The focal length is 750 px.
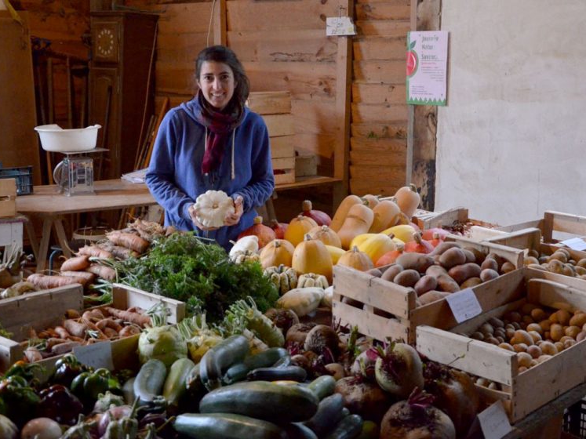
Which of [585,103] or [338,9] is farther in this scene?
[338,9]

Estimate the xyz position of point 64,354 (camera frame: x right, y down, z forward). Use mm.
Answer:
(-592, 351, 1956)

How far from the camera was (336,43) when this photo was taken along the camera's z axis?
19.3 feet

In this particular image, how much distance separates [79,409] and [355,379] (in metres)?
0.71

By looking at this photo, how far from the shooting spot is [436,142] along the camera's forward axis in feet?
16.4

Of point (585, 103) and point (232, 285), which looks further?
point (585, 103)

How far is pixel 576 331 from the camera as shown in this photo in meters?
2.49

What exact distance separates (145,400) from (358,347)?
76cm

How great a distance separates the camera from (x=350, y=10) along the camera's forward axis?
5702mm

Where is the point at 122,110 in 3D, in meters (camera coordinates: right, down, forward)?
(-1.66, -1.07, 7.37)

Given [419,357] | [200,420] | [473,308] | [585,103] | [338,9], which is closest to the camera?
[200,420]

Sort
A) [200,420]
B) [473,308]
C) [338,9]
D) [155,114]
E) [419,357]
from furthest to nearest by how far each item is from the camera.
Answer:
[155,114]
[338,9]
[473,308]
[419,357]
[200,420]

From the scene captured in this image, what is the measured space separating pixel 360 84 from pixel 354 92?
0.30 feet

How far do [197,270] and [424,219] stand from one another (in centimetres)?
160

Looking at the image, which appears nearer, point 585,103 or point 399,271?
point 399,271

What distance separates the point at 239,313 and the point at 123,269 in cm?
64

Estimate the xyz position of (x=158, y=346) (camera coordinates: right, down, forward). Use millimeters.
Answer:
(-372, 351, 2076)

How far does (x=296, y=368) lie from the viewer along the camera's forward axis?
1923mm

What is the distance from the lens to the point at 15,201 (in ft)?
14.8

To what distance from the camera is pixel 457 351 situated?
218 centimetres

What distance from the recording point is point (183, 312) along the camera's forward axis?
2312 mm

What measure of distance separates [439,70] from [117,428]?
3843mm

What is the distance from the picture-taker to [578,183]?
424cm
